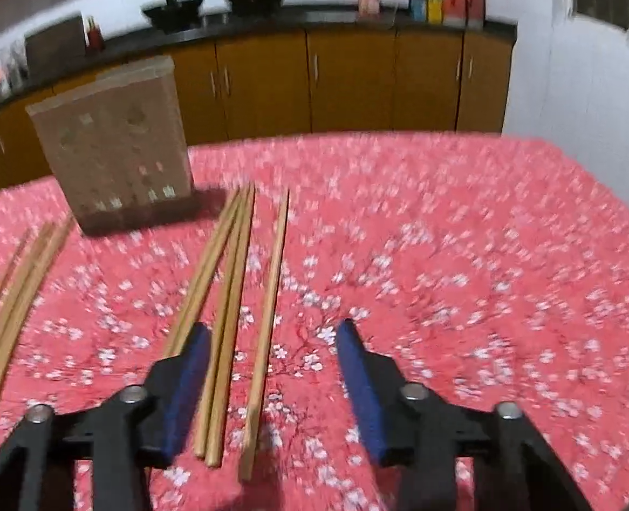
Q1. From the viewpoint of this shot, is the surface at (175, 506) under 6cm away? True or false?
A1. false

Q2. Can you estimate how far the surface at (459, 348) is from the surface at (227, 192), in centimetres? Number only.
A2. 25.7

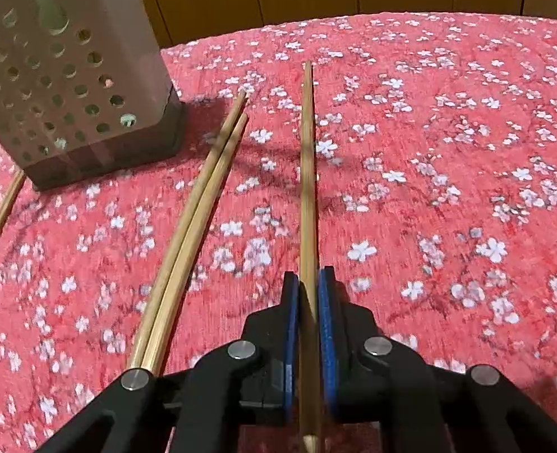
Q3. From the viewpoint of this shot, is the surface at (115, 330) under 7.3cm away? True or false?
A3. false

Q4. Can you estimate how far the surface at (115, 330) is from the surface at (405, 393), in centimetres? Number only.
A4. 12.2

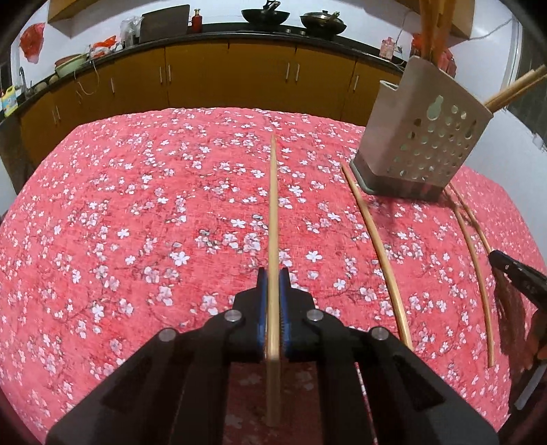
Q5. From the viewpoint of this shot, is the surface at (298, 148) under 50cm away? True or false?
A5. true

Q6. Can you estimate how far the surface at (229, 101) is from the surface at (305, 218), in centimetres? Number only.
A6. 126.8

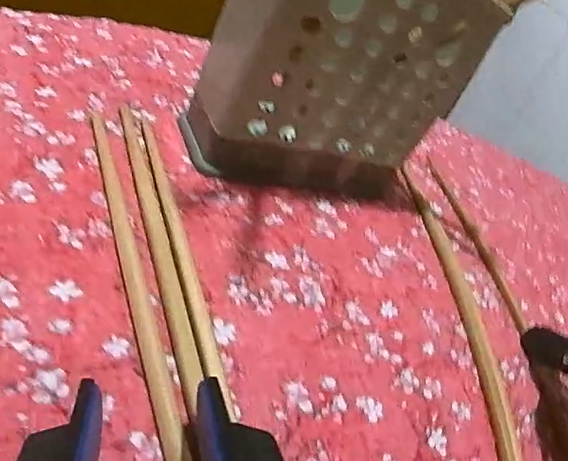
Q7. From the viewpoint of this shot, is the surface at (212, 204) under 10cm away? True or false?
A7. false

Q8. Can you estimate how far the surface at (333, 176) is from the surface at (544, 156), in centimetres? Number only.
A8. 172.7

